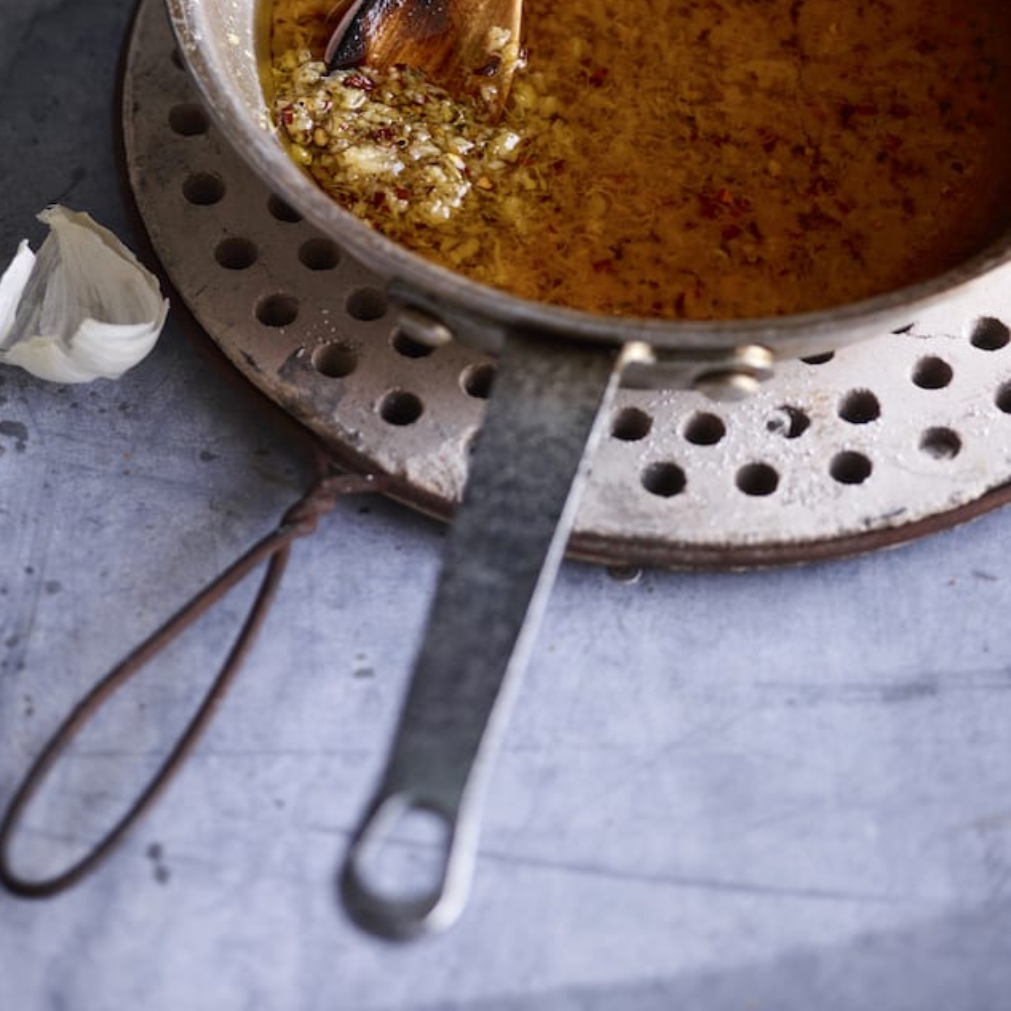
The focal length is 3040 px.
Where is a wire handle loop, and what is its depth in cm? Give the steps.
Position in the image: (150, 652)
Endpoints: (3, 888), (340, 475)
Size in pixels = sqrt((340 - 3)^2 + (888 - 475)^2) = 533 px
Actual size ≈ 9.9 cm
Depth = focal length * actual size / size in pixels = 3040 * 9.9 / 533 = 56.5 cm
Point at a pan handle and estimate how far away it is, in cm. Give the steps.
Position in the image: (481, 630)
Endpoints: (388, 936), (566, 347)
Size in pixels = sqrt((566 - 388)^2 + (936 - 347)^2) = 615 px
Actual size ≈ 10.7 cm
Depth = focal length * actual size / size in pixels = 3040 * 10.7 / 615 = 52.9 cm
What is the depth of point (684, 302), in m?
0.590
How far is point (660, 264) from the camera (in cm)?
59.6
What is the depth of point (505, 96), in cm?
62.0
